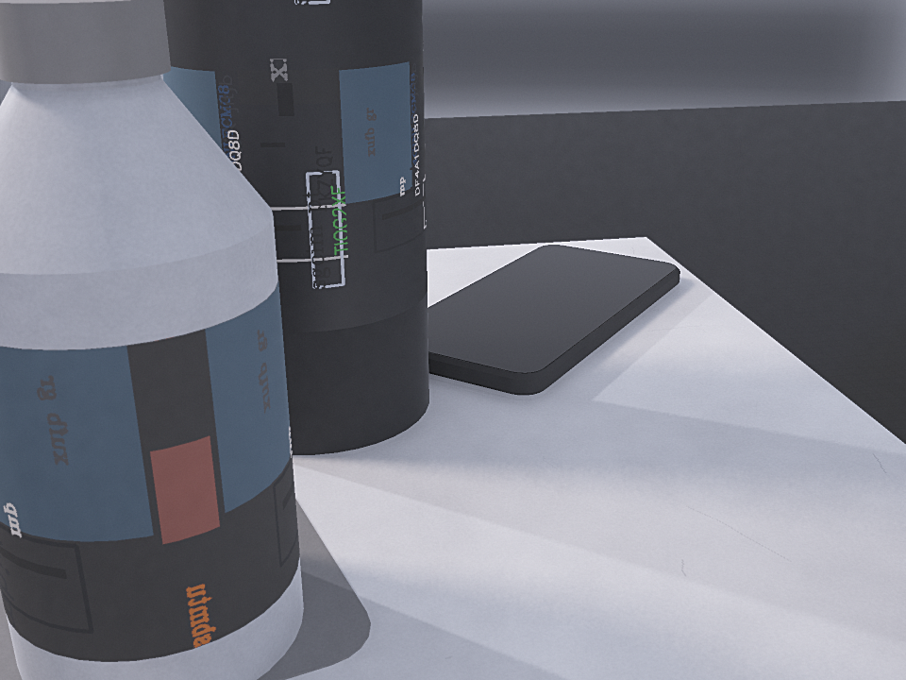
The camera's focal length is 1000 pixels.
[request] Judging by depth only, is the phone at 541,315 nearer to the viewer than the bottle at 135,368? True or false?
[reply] false
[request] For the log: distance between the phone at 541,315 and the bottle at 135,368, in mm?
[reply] roughly 234 mm
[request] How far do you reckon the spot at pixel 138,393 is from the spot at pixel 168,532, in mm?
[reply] roughly 29 mm
